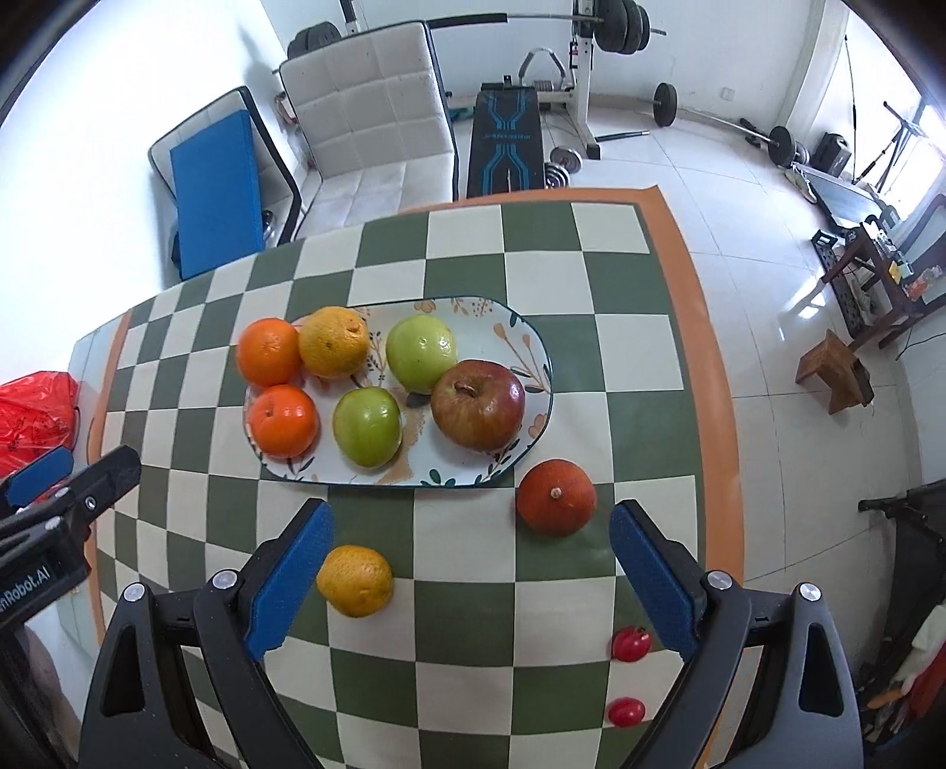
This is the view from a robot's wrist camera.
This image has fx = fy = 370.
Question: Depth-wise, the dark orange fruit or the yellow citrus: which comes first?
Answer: the dark orange fruit

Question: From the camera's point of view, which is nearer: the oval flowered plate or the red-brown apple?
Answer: The red-brown apple is the nearer one.

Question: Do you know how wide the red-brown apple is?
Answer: 6.1 cm, roughly.

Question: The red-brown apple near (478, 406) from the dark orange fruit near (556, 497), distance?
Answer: It comes to 7.5 cm.

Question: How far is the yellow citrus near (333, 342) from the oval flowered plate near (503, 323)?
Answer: Somewhere around 13.4 cm.

